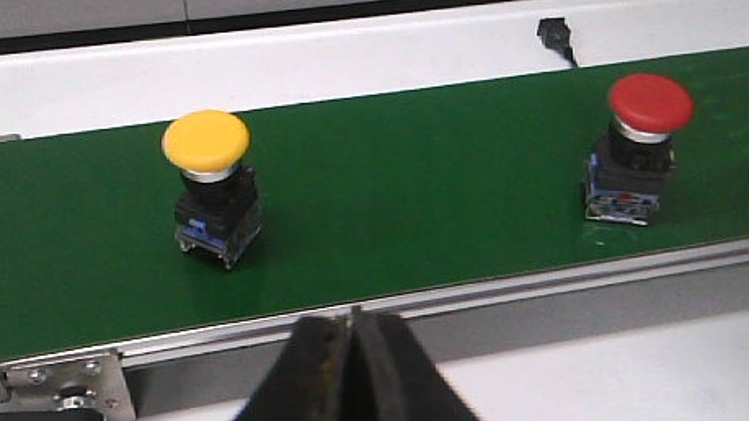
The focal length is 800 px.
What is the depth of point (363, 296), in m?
0.391
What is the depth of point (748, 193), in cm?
43.7
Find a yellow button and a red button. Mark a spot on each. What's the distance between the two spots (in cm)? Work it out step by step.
Yellow button: at (208, 139), depth ≈ 34.7 cm
Red button: at (650, 101), depth ≈ 37.7 cm
Difference in the image plane ≈ 20.4 cm
Depth difference = 37.7 - 34.7 = 3.0 cm
Distance = √(difference in the image plane² + depth difference²) = √(20.4² + 3.0²) = 20.6 cm
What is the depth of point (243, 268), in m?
0.400
